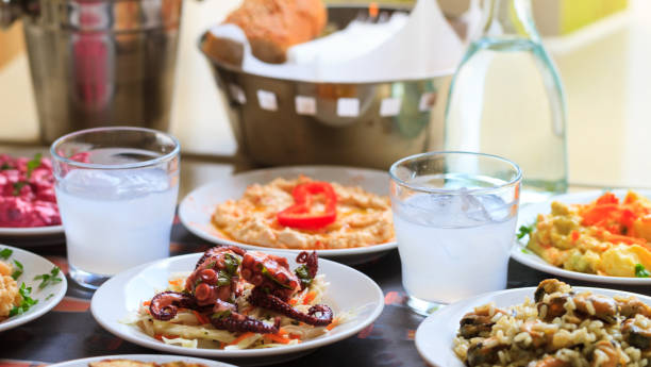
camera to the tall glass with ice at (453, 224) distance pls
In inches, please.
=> Depth: 33 in.
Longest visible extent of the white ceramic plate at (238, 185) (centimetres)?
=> 16 cm end to end.
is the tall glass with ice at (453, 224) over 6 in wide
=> No
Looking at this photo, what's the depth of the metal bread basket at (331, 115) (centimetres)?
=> Somewhere near 109 cm.
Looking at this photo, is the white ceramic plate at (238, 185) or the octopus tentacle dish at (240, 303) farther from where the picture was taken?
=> The white ceramic plate is further away.
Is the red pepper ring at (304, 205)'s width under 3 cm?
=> No
